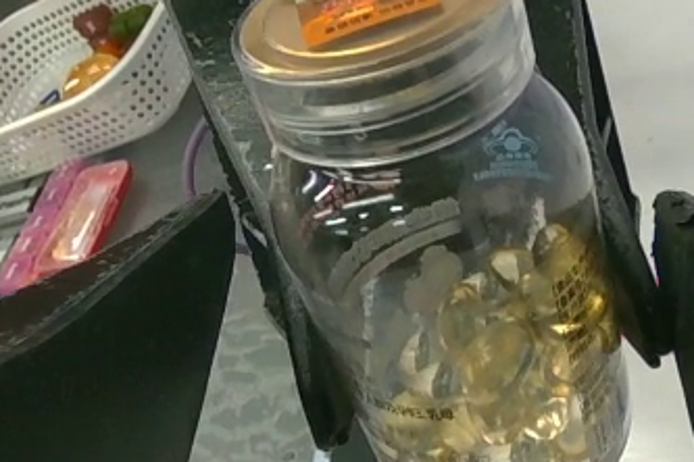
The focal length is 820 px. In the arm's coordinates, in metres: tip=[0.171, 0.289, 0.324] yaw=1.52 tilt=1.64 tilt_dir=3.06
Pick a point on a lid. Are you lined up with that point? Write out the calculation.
Lid: at (390, 48)
Where the gripper would land if it went straight down: (442, 206)
Offset right in the image ~ 0.019 m, ignoring height (the point only appears left of the landing spot because of the viewpoint)
Offset up in the image ~ -0.022 m, ignoring height (the point only appears above the landing spot because of the viewpoint)
Image right, in the arm's axes = (cos(yaw), sin(yaw)) = (cos(1.52), sin(1.52)) = (0.051, 0.999)
Image up, in the arm's axes = (-sin(yaw), cos(yaw)) = (-0.999, 0.051)
Move = offset right * image right + offset up * image up = 0.019 * (0.051, 0.999) + (-0.022) * (-0.999, 0.051) = (0.023, 0.018) m
Goal = tip + move = (0.171, 0.289) + (0.023, 0.018) = (0.194, 0.307) m
Distance to move = sqrt(0.023**2 + 0.018**2) = 0.029 m
Lined up (within 0.02 m)? 0.029 >= 0.02, so no
